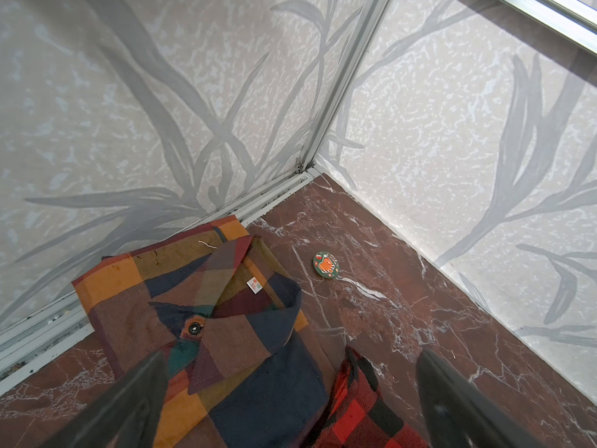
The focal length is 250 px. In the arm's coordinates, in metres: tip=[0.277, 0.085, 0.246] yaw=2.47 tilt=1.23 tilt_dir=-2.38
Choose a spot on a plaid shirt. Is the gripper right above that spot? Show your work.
Plaid shirt: at (167, 297)
Where the gripper would land: (208, 429)
Gap right in the picture ≈ -0.068 m
Gap up in the picture ≈ 0.105 m
Picture right, in the arm's axes = (cos(yaw), sin(yaw)) = (cos(2.47), sin(2.47)) = (-0.783, 0.622)
Picture up, in the arm's axes = (-sin(yaw), cos(yaw)) = (-0.622, -0.783)
Move = gap right × picture right + gap up × picture up = -0.068 × (-0.783, 0.622) + 0.105 × (-0.622, -0.783) = (-0.012, -0.125) m
Target = tip + move = (0.277, 0.085) + (-0.012, -0.125) = (0.265, -0.040) m
Length of the move = √((-0.012)² + (-0.125)²) = 0.126 m
Lined up (within 0.02 m)? 0.126 ≥ 0.02, so no
